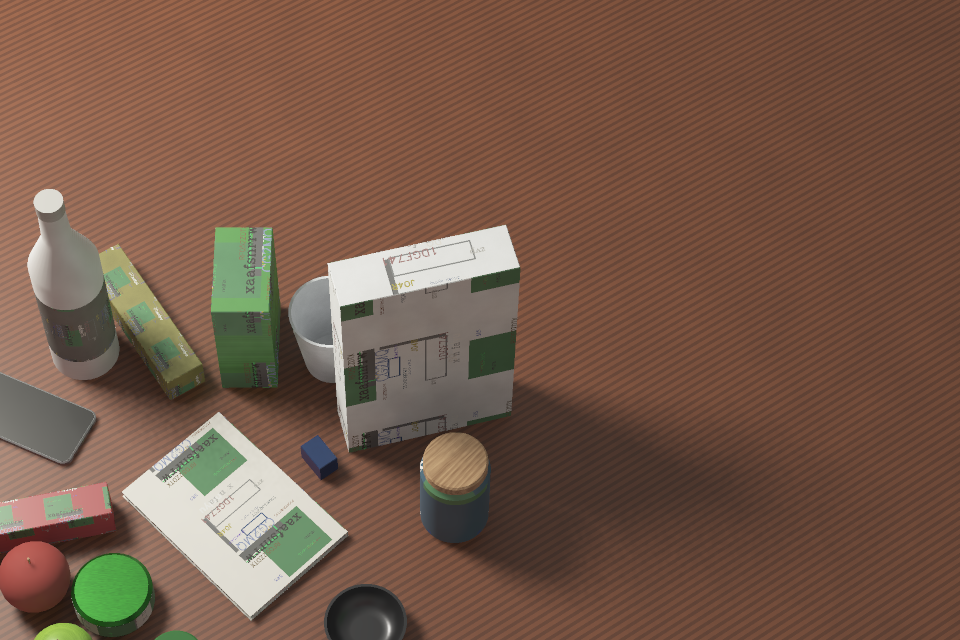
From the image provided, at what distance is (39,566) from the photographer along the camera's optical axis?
7.875 ft

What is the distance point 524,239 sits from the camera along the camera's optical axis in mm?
2703

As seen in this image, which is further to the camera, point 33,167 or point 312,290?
point 33,167

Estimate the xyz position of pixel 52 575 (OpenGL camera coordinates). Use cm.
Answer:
(-44.4, -26.5, -240.3)

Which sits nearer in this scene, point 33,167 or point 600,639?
point 600,639

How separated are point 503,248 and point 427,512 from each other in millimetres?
316

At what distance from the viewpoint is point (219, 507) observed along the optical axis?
2.502 meters

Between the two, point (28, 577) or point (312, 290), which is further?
point (312, 290)

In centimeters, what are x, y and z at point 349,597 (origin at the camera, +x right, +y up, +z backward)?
(-13.8, -29.3, -244.6)

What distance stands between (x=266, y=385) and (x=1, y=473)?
1.002 ft

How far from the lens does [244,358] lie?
8.322ft

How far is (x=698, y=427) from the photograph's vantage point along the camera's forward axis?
2.578 m

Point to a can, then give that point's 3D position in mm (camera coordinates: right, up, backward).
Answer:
(113, 594), at (-383, -287, -2421)

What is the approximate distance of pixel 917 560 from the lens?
2.498m

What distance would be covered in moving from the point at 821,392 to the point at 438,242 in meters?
0.531

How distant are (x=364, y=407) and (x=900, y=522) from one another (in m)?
0.597

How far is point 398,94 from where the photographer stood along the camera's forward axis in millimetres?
2808

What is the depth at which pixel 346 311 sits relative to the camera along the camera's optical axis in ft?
7.543
